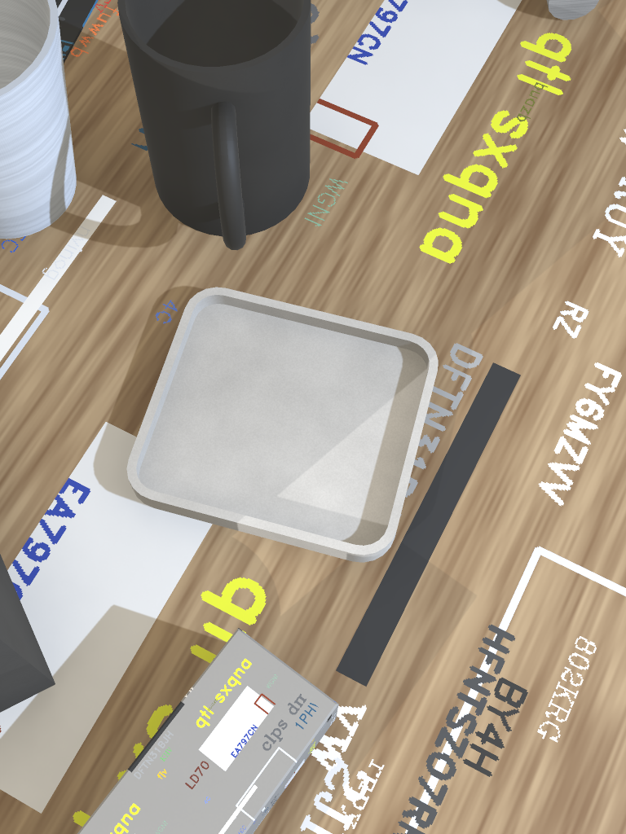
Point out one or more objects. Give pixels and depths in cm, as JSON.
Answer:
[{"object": "tray", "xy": [285, 423], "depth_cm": 46.8}]

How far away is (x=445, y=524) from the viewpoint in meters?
0.452

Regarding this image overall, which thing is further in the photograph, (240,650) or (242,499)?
(242,499)

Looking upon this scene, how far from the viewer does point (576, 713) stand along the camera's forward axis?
1.381 ft

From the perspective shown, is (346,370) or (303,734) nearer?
(303,734)

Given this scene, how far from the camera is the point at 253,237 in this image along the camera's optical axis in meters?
0.510

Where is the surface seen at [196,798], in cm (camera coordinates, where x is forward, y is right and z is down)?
(37.2, -4.1, 13.4)

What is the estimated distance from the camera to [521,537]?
1.477 feet

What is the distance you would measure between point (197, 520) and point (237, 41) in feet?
0.733

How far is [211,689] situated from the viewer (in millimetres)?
387

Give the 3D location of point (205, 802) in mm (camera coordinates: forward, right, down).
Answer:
(371, -38, 135)

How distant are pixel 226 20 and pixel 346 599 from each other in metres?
0.265

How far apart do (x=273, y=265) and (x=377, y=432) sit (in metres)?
0.099

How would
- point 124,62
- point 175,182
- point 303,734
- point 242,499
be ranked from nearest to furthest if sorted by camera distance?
point 303,734
point 242,499
point 175,182
point 124,62

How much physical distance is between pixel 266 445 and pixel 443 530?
0.278ft

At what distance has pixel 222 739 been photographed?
1.247 feet

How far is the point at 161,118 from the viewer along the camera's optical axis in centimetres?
44.4

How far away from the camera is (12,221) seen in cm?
49.1
